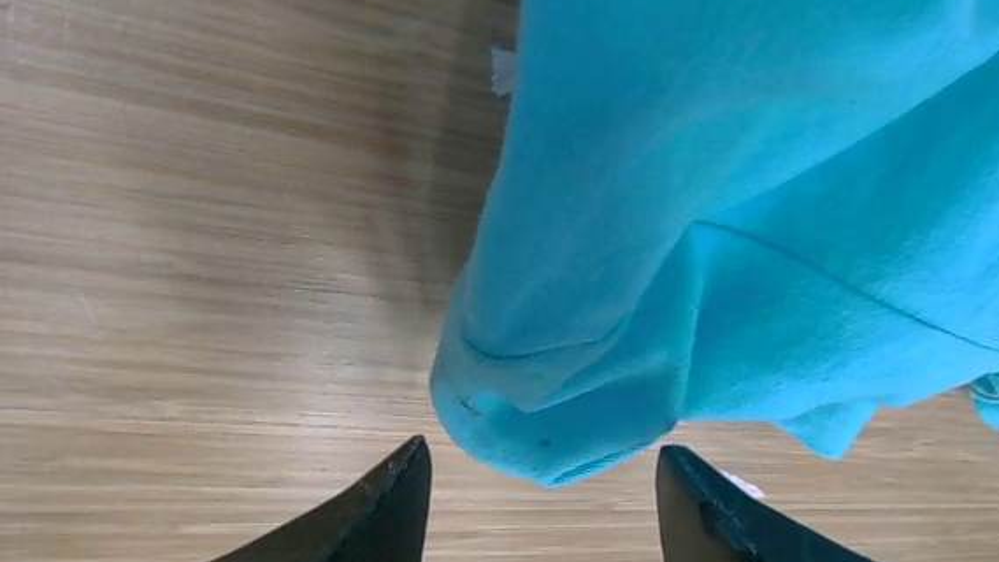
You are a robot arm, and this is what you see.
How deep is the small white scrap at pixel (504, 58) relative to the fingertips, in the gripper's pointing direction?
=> 3cm.
